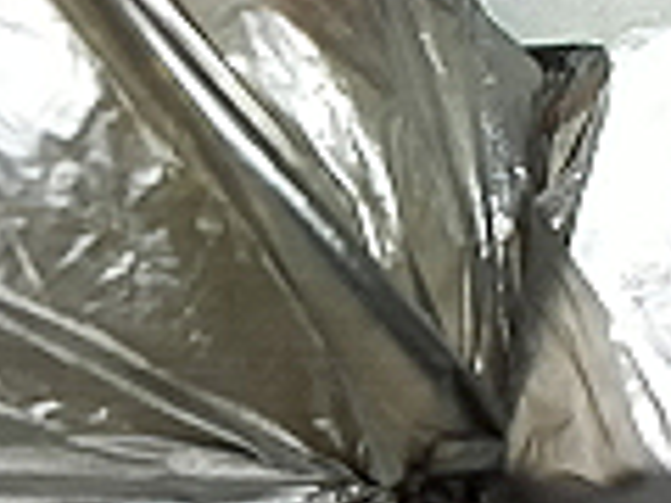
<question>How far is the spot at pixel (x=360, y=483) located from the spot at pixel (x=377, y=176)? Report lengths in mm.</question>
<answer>78 millimeters</answer>
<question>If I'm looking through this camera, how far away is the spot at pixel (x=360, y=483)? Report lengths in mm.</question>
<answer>127 millimeters</answer>
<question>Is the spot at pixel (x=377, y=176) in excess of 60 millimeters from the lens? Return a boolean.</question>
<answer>True</answer>
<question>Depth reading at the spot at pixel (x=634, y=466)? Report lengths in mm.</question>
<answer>125 millimeters</answer>
